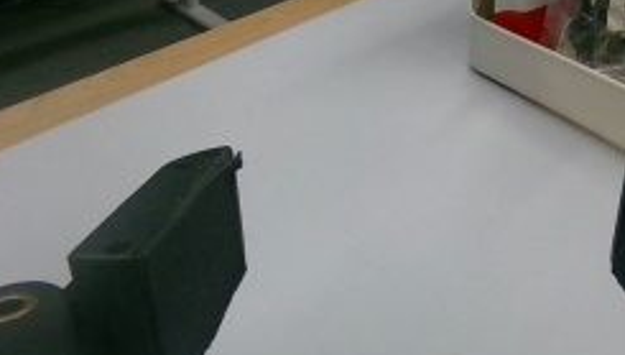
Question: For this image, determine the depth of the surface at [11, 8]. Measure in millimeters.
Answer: 1996 millimeters

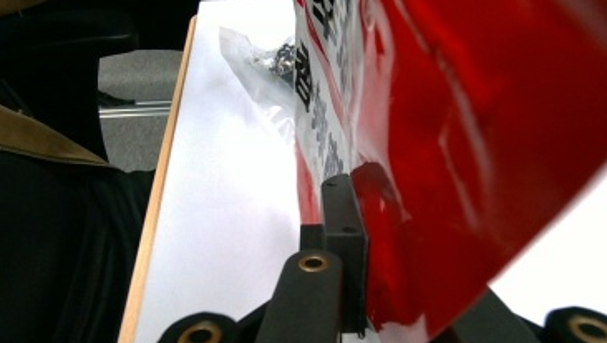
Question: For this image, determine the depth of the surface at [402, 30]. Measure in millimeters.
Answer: 61 millimeters

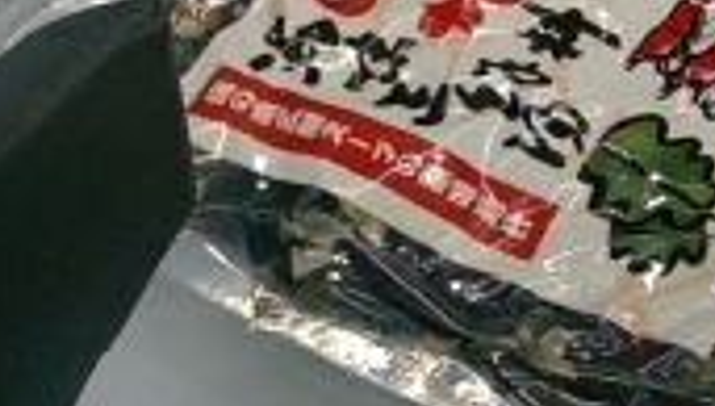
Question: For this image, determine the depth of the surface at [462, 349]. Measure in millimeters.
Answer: 155 millimeters

